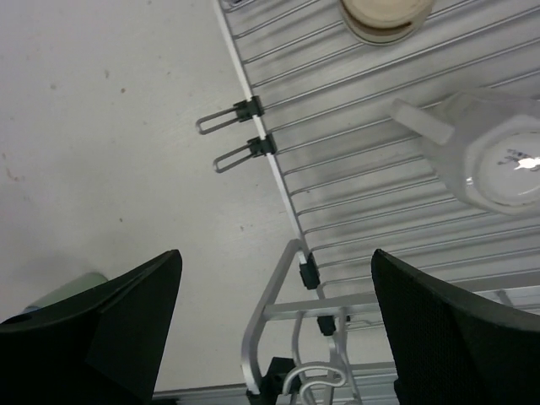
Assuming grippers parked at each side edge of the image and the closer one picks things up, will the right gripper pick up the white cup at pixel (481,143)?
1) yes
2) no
1) yes
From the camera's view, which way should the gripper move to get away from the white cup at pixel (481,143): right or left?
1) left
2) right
1) left
